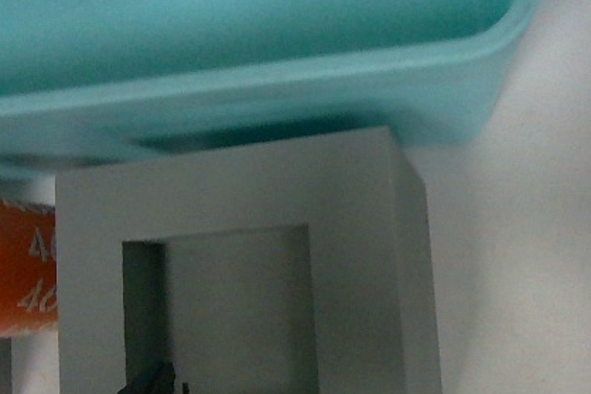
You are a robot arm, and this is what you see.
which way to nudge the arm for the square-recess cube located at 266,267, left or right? Hmm, left.
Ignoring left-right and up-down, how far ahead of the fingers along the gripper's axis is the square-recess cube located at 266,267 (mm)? 52 millimeters.
